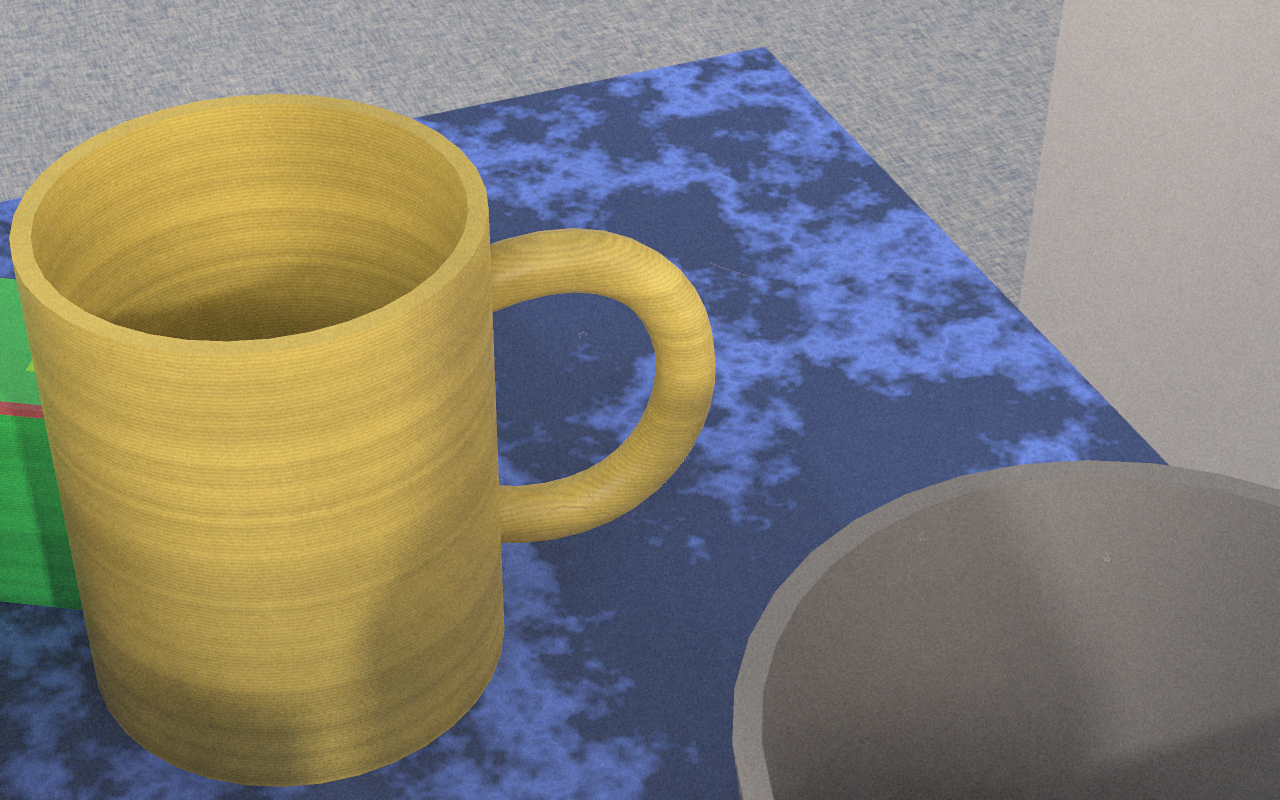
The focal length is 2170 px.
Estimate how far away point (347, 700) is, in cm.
33.6
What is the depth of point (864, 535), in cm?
24.5
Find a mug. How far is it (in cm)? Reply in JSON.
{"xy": [317, 459], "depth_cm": 30.6}
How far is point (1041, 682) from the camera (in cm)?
26.9
